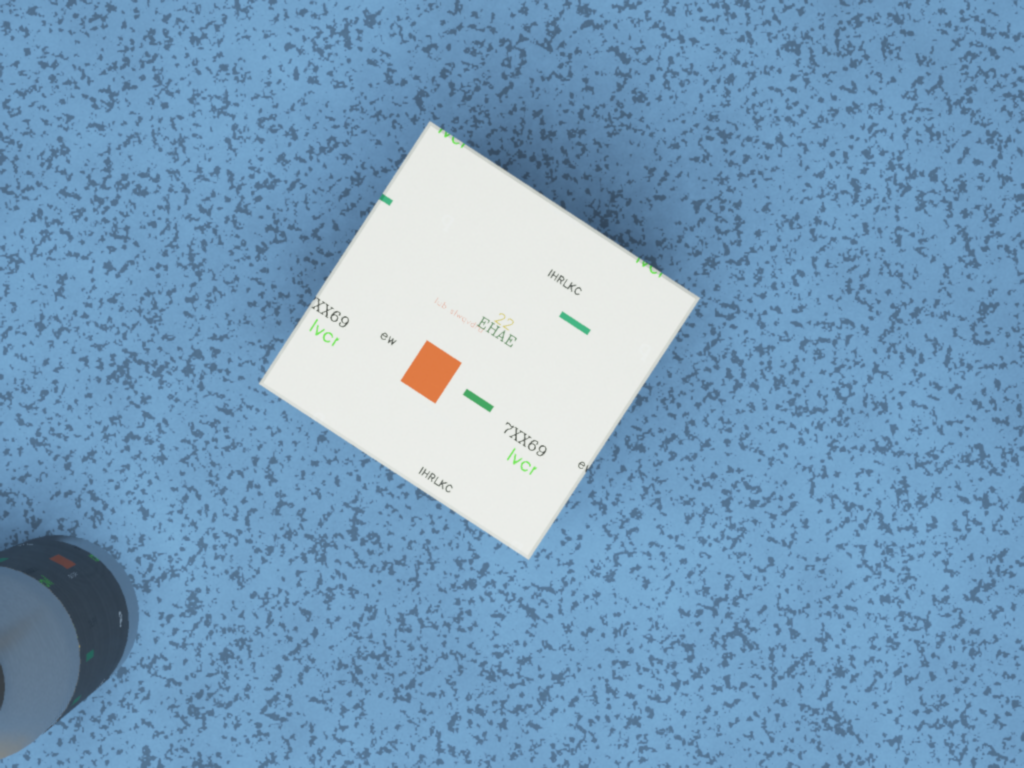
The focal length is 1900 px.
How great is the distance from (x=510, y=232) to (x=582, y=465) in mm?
55

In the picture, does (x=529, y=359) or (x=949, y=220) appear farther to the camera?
(x=949, y=220)

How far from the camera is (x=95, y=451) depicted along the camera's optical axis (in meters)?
0.551

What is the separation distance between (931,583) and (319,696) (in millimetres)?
181

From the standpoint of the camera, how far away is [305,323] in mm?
428

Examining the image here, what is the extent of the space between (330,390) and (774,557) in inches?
6.97

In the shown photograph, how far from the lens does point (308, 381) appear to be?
1.406 feet

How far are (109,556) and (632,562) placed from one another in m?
0.151

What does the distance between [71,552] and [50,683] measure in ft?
0.240

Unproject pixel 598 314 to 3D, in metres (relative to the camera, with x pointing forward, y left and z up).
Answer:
(0.428, -0.019, 0.016)

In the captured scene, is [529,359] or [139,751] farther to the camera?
[139,751]

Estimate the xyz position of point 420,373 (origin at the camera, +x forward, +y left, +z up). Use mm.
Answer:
(429, 21, 2)

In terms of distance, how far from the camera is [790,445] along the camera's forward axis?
551 millimetres

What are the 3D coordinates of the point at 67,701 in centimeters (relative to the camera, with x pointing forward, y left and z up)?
(47.3, 11.0, -7.9)

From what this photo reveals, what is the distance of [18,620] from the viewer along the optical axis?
0.453 metres

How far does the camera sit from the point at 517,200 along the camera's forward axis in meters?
0.428

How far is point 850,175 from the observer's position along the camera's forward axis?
21.65 inches

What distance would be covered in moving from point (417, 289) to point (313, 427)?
132mm

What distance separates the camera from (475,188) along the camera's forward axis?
1.404 feet

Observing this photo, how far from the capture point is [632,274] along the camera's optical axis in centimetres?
42.8
